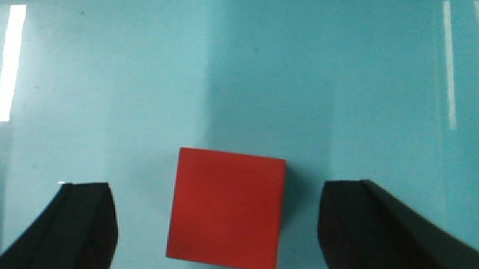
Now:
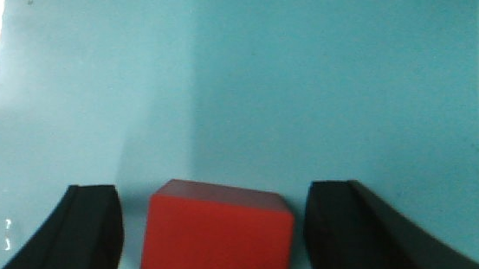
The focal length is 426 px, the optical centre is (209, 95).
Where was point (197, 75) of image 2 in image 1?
[213, 68]
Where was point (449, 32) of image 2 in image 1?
[409, 30]
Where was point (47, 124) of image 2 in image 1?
[95, 108]
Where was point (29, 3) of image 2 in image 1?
[81, 13]
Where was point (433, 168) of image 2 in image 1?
[400, 136]
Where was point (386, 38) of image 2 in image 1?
[361, 36]
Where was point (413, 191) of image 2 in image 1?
[385, 155]
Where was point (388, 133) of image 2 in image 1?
[364, 110]
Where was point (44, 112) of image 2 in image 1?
[93, 99]
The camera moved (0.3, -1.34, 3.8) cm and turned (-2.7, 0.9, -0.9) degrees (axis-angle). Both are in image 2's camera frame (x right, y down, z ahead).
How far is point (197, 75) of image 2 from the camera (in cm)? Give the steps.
Same point in image 1: (213, 68)
Lens distortion: small
With the camera's turn undone = (213, 68) rotated by (2.7, -0.9, 0.9) degrees = (207, 48)
Shift in y = 48 − 75 = -27 px
Pixels from centre = 48 − 95 = -47 px
Depth = (focal length × move down − pixels from centre × move ahead) ÷ shift = (426 × (-1.34) − (-47) × 3.8) ÷ (-27) = (-570.84 − (-178.6)) ÷ (-27) = -392.24 ÷ (-27) = 14.5 cm
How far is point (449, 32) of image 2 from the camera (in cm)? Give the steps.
Same point in image 1: (409, 30)
Lens distortion: small
With the camera's turn undone = (409, 30) rotated by (2.7, -0.9, 0.9) degrees = (404, 13)
Shift in x = 404 − 449 = -45 px
Pixels from centre = 404 − 209 = 195 px
Depth = (focal length × move right − pixels from centre × move ahead) ÷ shift = (426 × 0.3 − 195 × 3.8) ÷ (-45) = (127.8 − 741) ÷ (-45) = -613.2 ÷ (-45) = 13.6 cm
